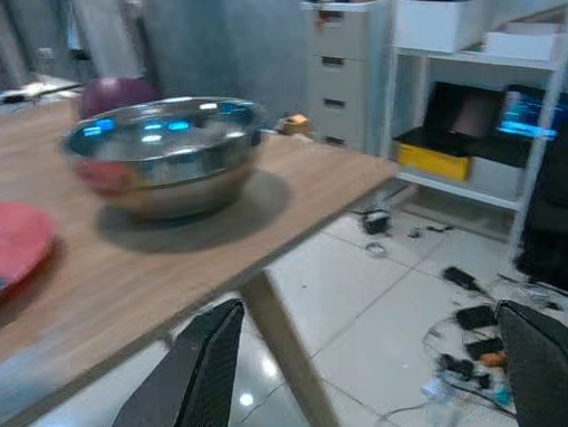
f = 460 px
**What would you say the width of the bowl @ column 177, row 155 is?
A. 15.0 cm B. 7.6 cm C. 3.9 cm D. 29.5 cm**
A

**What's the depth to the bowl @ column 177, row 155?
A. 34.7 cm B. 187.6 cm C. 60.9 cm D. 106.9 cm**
A

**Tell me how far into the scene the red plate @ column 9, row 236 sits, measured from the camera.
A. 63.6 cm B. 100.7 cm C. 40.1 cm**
C

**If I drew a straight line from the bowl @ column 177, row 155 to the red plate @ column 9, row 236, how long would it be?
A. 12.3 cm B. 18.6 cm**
B

